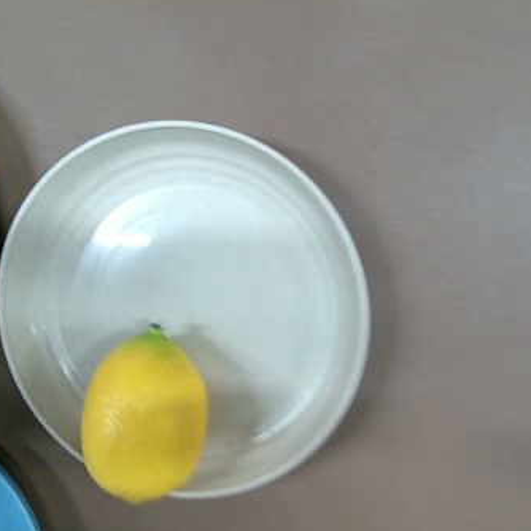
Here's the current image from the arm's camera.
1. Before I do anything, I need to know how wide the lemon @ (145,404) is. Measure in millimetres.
70
